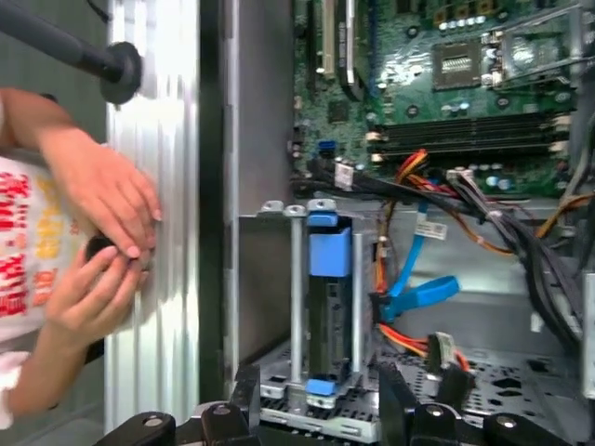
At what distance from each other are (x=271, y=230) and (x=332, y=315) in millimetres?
134

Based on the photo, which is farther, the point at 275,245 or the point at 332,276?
the point at 275,245

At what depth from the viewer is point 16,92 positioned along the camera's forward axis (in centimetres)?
60.8

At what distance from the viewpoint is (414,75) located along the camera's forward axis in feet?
1.125

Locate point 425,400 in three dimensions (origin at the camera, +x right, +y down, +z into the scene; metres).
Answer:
(0.093, 0.125, 0.263)

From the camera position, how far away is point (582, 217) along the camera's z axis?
0.893ft

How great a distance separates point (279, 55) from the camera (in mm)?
361

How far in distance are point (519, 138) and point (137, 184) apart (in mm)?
422

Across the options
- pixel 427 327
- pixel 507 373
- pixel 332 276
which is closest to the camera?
pixel 332 276

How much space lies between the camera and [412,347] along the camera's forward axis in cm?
25.5

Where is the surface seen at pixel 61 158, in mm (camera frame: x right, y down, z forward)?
(-301, -88, 470)

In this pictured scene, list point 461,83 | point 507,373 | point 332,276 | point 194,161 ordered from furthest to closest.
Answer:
point 194,161
point 461,83
point 507,373
point 332,276

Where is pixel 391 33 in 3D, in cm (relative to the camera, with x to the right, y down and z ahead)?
(9.2, -18.5, 35.1)

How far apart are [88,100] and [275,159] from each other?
1.615 m

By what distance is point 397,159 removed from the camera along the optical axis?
336mm

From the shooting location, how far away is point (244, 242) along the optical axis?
300mm

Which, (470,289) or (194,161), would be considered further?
(194,161)

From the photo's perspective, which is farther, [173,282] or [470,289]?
[173,282]

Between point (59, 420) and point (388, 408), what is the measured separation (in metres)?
1.363

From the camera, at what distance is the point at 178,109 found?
470 mm

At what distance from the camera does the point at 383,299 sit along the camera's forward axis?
266mm

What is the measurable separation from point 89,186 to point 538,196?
47.7 centimetres

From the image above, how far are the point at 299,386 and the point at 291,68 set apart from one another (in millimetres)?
308
